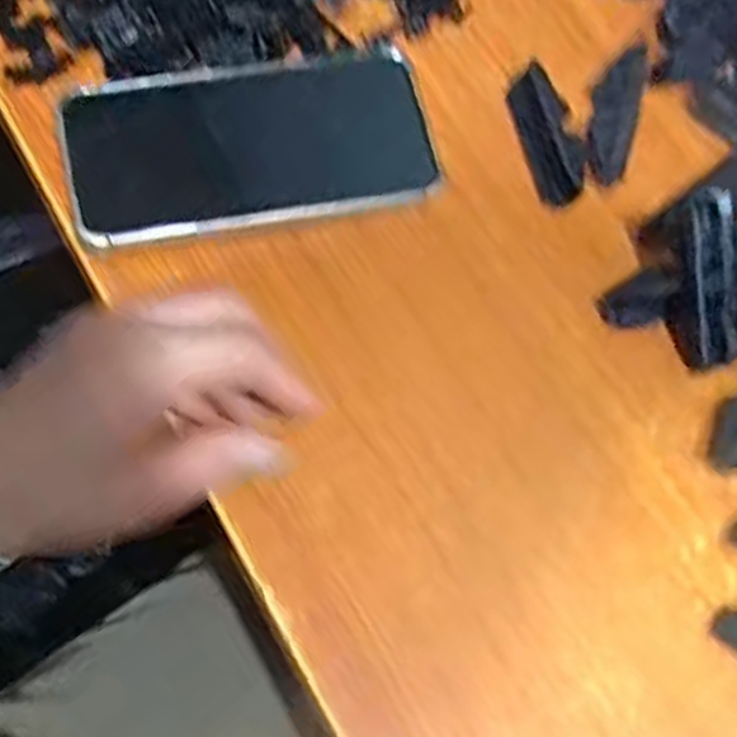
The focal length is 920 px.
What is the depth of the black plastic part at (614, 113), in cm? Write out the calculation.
Opposite edges: (640, 40), (603, 187)
Real size across the view ≈ 7.2 cm
Size in pixels = √((640 − 603)² + (187 − 40)²) = 152 px
Distance from the camera = focal length × real size ÷ size in pixels = 920 × 7.2 ÷ 152 = 43.6 cm
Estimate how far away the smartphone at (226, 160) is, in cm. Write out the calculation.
Opposite edges: (66, 172), (425, 119)
Real size across the view ≈ 16.7 cm
Size in pixels = √((425 − 66)² + (172 − 119)²) = 363 px
Distance from the camera = focal length × real size ÷ size in pixels = 920 × 16.7 ÷ 363 = 42.3 cm
